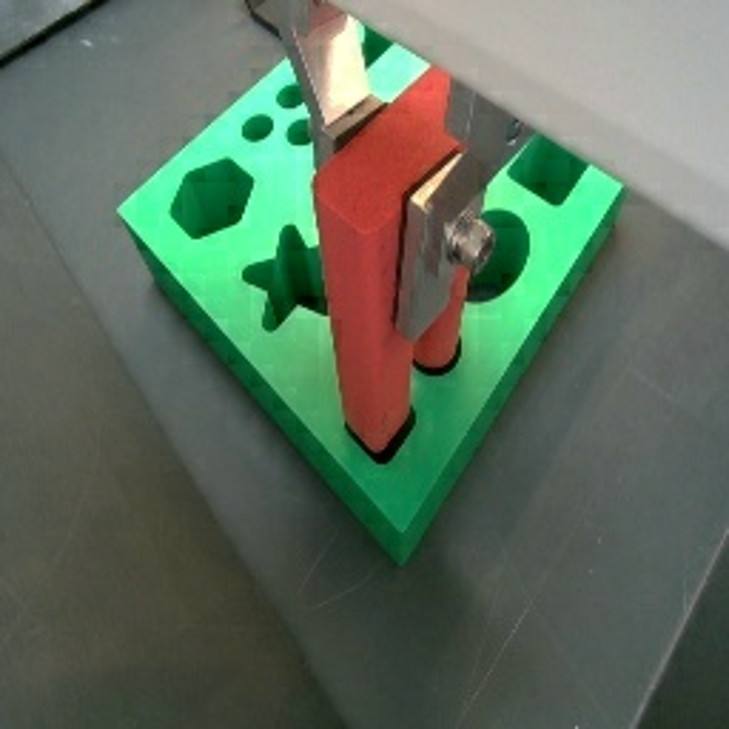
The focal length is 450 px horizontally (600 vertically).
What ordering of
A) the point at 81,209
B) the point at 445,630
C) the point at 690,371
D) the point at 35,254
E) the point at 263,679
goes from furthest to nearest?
the point at 81,209
the point at 35,254
the point at 690,371
the point at 445,630
the point at 263,679

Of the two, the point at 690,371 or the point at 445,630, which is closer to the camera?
the point at 445,630

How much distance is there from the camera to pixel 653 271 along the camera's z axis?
0.938 feet

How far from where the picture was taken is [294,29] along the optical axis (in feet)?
0.372

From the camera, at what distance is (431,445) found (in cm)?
19.8

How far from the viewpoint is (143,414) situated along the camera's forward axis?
259 millimetres

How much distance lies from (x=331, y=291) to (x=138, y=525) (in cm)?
13.5

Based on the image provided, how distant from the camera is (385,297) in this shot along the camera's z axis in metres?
0.131

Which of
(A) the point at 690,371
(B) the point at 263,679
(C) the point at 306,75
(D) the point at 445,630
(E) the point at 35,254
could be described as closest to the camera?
(C) the point at 306,75

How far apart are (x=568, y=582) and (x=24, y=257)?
0.362m

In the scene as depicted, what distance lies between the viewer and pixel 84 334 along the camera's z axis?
277 mm

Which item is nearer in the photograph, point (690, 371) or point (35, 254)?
point (690, 371)

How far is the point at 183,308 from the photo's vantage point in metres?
0.286

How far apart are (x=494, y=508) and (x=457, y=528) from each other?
0.022 meters

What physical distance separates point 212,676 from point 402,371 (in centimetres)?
11.9

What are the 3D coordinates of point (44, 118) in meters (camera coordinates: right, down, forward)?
(-0.288, -0.173, 0.408)

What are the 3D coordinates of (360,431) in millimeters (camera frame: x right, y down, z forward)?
(2, 20, 190)

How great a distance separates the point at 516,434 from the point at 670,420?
8.5cm

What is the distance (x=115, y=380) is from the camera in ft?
0.868

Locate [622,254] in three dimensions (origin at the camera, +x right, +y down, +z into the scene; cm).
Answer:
(17.6, -5.6, 29.3)

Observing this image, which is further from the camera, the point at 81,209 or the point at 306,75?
the point at 81,209

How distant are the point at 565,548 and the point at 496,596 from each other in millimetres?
40

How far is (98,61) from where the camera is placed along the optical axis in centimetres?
43.9
